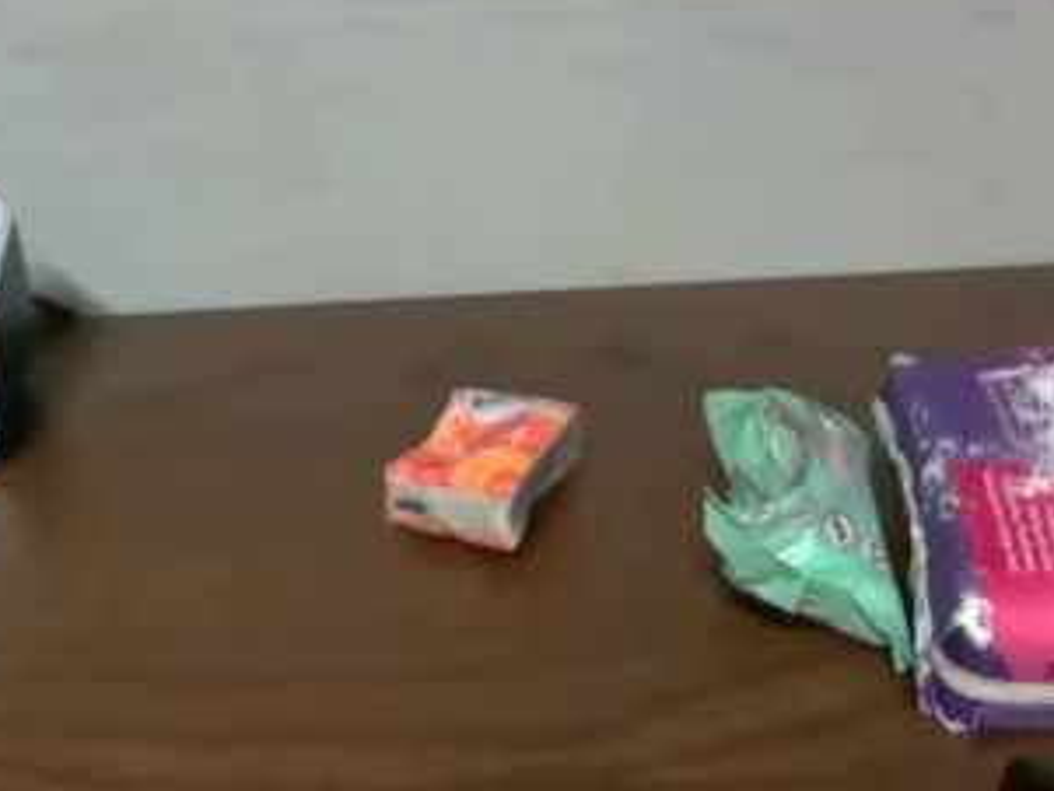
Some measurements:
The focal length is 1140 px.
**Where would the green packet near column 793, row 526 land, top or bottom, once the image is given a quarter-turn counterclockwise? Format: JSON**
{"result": "top"}

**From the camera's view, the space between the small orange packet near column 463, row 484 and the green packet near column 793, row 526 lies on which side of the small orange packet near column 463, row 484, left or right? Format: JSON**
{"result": "right"}

